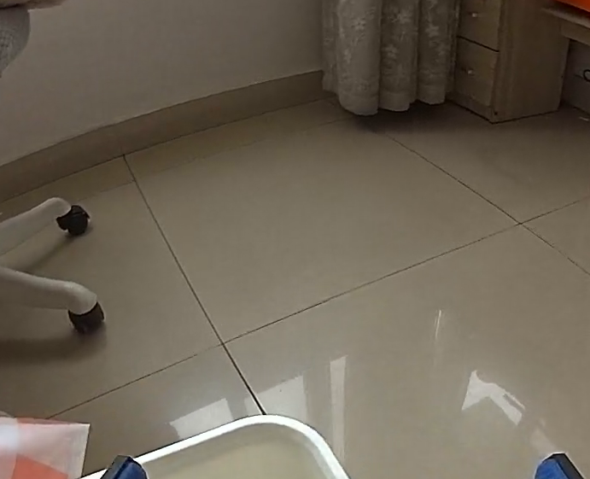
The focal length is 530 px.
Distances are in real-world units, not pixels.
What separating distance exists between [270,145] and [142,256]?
0.464 meters

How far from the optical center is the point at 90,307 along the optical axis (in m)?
0.751

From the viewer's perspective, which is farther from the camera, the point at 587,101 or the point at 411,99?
the point at 587,101

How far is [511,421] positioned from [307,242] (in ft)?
1.556

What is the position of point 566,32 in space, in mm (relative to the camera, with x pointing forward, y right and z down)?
(1228, 714, -595)

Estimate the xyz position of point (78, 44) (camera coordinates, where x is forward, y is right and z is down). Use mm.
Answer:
(1141, -523, -484)

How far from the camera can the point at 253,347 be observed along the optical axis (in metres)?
0.740

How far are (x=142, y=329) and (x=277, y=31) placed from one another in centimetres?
91.1

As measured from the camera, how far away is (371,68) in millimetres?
1213

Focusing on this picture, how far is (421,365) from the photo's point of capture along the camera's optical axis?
68.9 cm

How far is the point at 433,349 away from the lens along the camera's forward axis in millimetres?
711

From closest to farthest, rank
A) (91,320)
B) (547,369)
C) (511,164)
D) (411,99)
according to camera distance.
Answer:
1. (547,369)
2. (91,320)
3. (511,164)
4. (411,99)

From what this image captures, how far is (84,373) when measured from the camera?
718 mm

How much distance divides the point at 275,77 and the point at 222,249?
0.672 meters

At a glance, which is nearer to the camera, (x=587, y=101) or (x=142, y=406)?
(x=142, y=406)

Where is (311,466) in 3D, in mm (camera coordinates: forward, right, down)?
(307, 9, 141)

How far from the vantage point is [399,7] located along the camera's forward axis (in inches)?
44.50

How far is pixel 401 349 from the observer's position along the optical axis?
71.5 centimetres

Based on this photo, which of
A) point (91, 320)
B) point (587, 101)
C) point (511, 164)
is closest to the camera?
point (91, 320)

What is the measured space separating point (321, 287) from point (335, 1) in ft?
2.459

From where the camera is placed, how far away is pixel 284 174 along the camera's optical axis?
1.143 m

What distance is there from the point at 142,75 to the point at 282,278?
72.4cm
